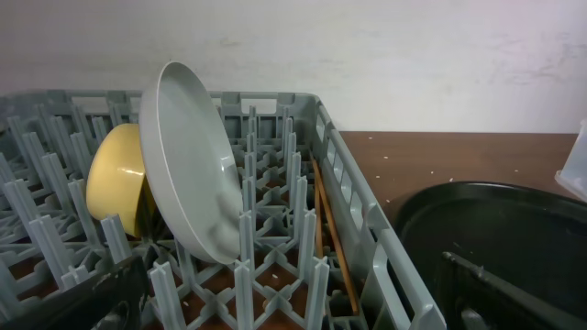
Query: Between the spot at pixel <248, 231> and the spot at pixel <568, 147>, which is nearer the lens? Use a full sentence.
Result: The spot at pixel <568, 147> and the spot at pixel <248, 231> differ in depth, and the closer of them is the spot at pixel <248, 231>.
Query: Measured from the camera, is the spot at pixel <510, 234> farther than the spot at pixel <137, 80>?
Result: nope
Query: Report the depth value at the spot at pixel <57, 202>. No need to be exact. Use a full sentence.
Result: The scene depth at the spot at pixel <57, 202> is 36 centimeters.
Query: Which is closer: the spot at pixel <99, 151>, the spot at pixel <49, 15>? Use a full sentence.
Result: Comparing the spot at pixel <99, 151> and the spot at pixel <49, 15>, the smaller distance from the camera belongs to the spot at pixel <99, 151>.
